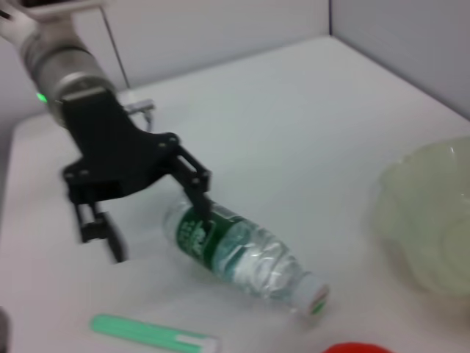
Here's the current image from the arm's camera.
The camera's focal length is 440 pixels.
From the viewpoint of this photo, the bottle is 15 inches away.
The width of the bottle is 2 inches.
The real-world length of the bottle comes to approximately 7 inches.
